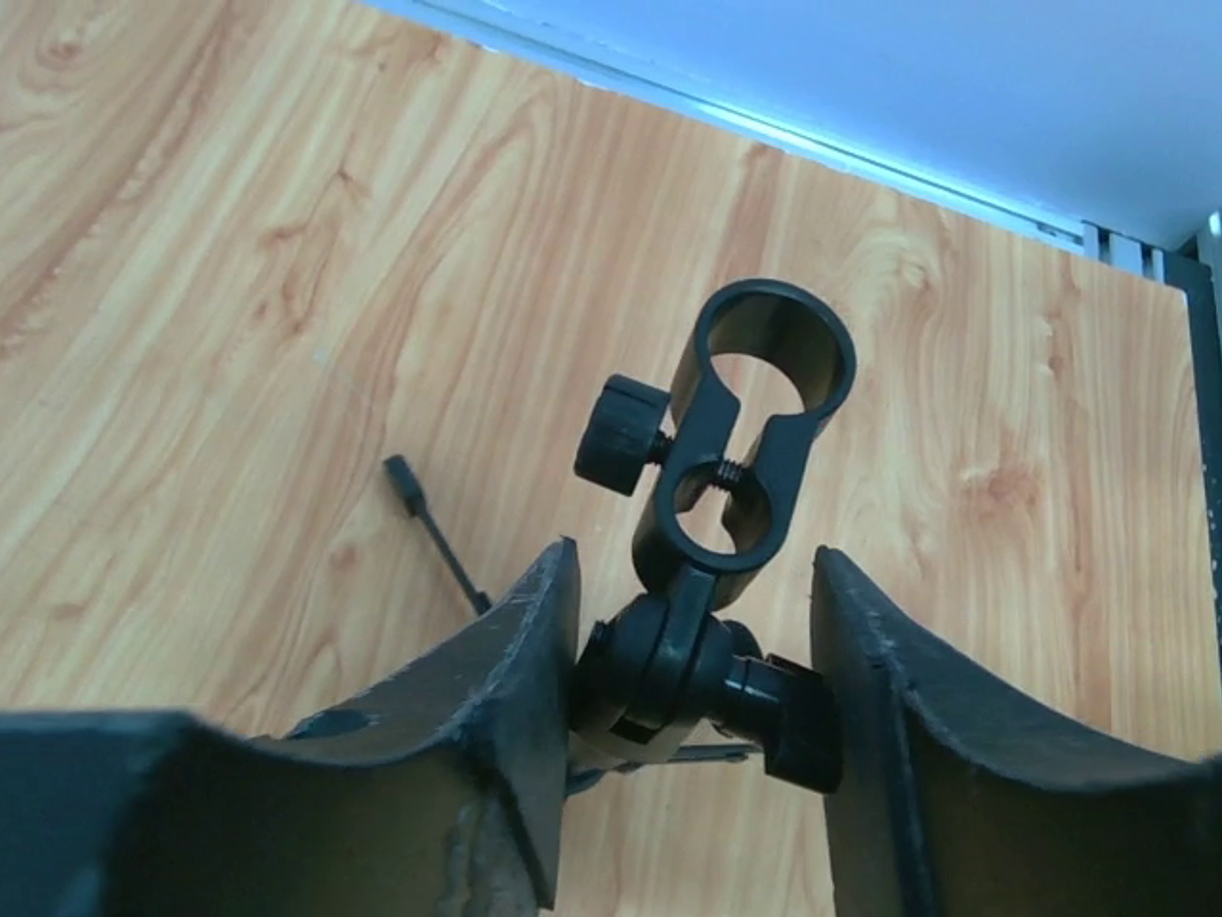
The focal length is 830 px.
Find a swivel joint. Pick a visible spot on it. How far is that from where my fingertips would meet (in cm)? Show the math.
Where the fingertips would meet: at (702, 563), depth ≈ 14.9 cm
Swivel joint: at (667, 669), depth ≈ 11.5 cm
Ahead = object depth - fingertip depth = 11.5 - 14.9 = -3.4 cm
Right of the fingertips ≈ -0.5 cm
Down from the fingertips ≈ 1.1 cm
Total distance = √(ahead² + right² + down²) = √((-3.4)² + (-0.5)² + 1.1²) = 3.6 cm
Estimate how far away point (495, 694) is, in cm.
8.1
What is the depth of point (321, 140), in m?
0.357
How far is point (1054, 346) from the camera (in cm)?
42.1
